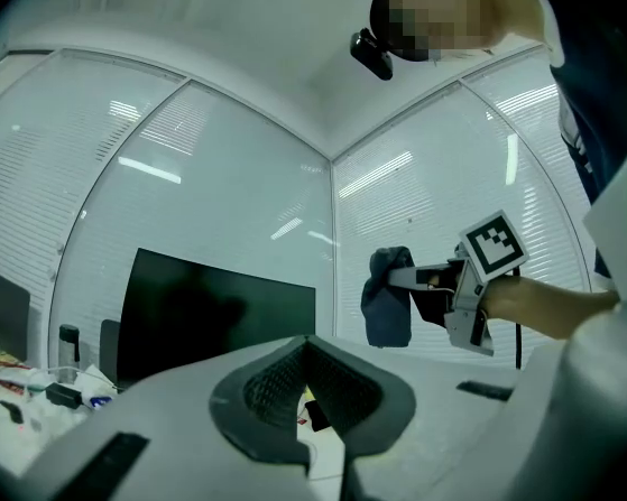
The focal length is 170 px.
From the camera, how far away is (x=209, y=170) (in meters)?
0.681

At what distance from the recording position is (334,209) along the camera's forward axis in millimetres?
1233

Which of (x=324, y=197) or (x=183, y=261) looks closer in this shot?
(x=183, y=261)

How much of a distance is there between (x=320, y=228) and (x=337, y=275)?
12.76 inches

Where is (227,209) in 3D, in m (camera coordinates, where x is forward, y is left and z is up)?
(0.707, 0.392, 0.192)

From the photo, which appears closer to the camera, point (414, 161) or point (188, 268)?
point (188, 268)

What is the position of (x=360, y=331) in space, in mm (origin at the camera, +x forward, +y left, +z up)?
(833, -253, -427)

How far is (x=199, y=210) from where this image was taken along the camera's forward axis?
24.29 inches

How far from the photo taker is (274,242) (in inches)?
32.92

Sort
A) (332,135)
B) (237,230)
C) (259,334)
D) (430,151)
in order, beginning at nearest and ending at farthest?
(259,334) < (237,230) < (430,151) < (332,135)

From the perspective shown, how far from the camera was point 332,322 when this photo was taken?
3.152ft

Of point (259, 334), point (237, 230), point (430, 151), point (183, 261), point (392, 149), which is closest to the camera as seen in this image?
point (183, 261)

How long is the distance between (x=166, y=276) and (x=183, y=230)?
28.9cm

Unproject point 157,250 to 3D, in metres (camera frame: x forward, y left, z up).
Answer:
(0.475, 0.562, 0.004)

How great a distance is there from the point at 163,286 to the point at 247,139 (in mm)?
946

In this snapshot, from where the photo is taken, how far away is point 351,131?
1.334 meters

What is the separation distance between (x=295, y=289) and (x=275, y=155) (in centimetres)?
87.8

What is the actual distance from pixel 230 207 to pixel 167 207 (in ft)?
0.891

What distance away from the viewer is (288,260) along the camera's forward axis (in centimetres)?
87.0

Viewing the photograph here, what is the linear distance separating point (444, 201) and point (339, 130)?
1273 mm

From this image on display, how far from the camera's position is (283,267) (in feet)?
2.740

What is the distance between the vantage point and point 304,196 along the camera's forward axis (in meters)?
1.083

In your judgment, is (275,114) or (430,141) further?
(275,114)
